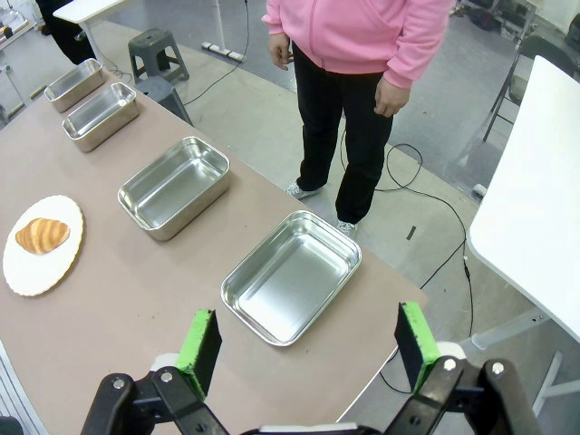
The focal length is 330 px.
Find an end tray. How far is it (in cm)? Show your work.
Pixel: (292, 276)
Endpoints: (247, 325), (335, 228)
Apparent size = sqrt((335 - 247)**2 + (325 - 228)**2) = 131 px
Real size ~ 18.8 cm
Depth = focal length * real size / apparent size = 330 * 18.8 / 131 = 47.4 cm
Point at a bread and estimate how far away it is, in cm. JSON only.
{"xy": [42, 234], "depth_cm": 48.7}
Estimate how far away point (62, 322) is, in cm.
44.4
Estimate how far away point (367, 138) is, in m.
1.031
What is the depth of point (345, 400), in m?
0.394
